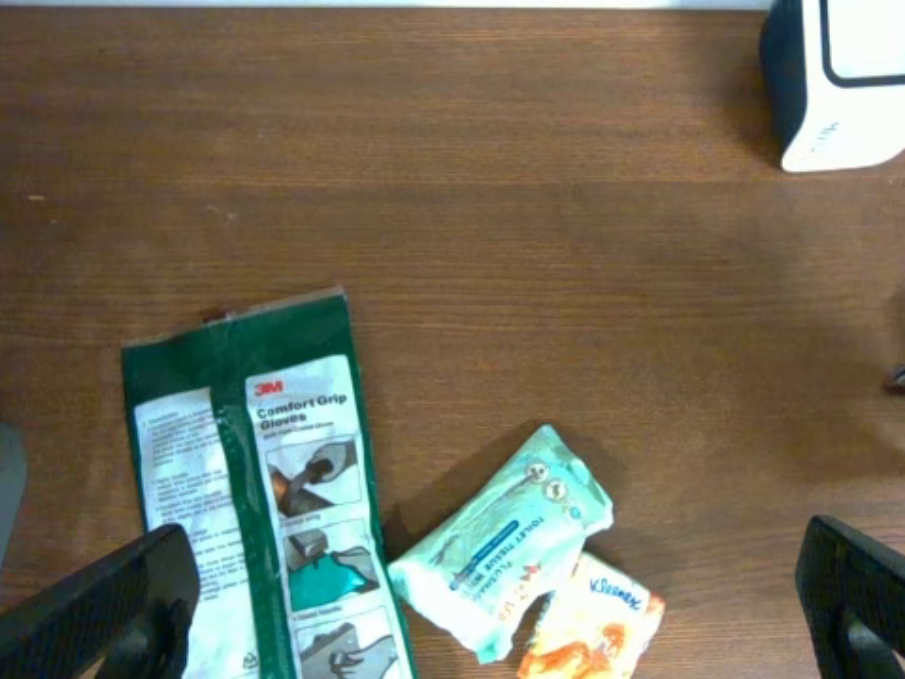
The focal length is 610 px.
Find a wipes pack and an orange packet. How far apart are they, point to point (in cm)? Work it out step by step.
Wipes pack: pixel (496, 555), depth ~ 31.9 cm
Orange packet: pixel (598, 625), depth ~ 32.5 cm
Difference in the image plane ~ 6.7 cm
Depth difference = 32.5 - 31.9 = 0.6 cm
Distance = sqrt(difference in the image plane**2 + depth difference**2) = sqrt(6.7**2 + 0.6**2) = 6.7 cm
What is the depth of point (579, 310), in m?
0.396
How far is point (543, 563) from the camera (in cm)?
31.9
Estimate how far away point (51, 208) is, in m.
0.392
